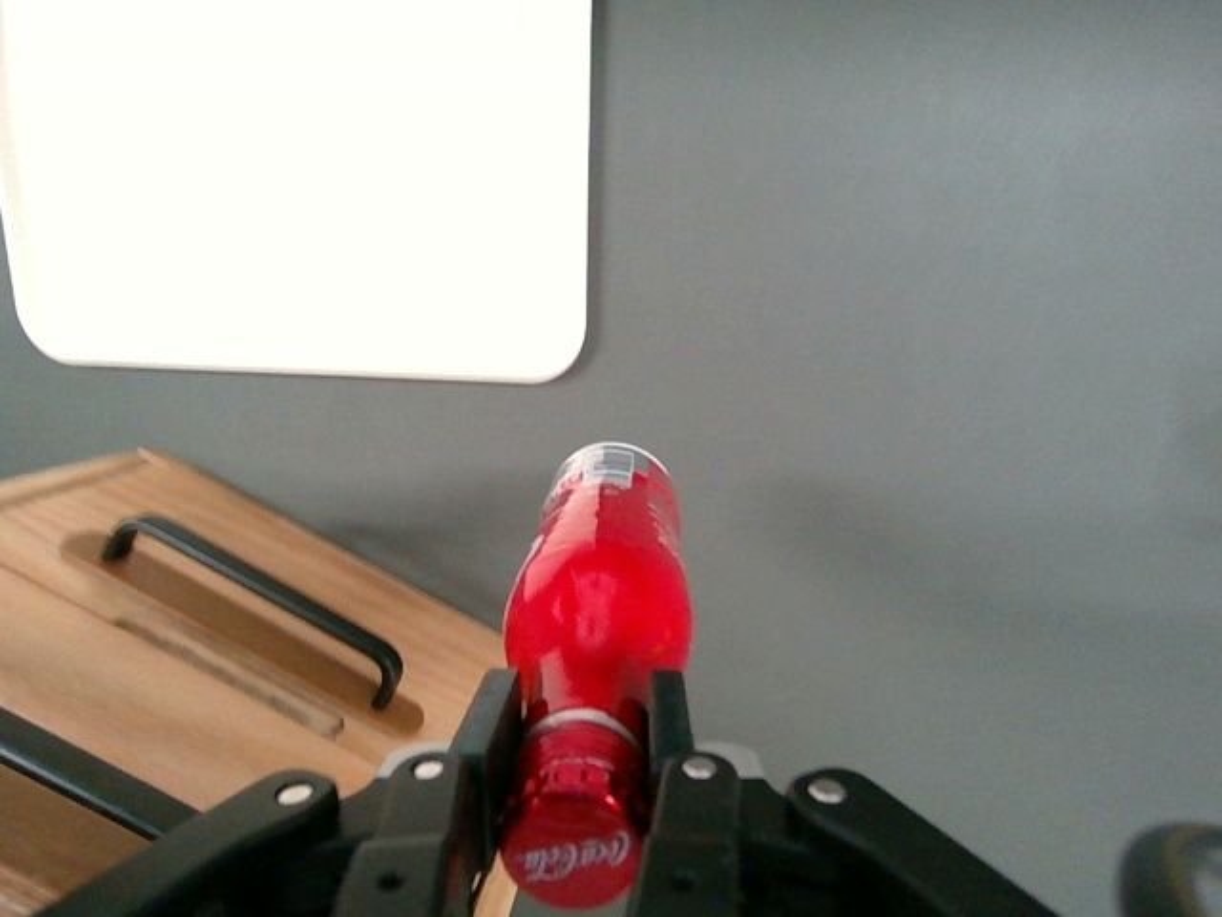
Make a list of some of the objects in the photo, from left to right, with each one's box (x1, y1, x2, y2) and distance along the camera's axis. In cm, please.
- white tray: [0, 0, 590, 382], 45.3 cm
- wooden box: [0, 451, 504, 915], 34.2 cm

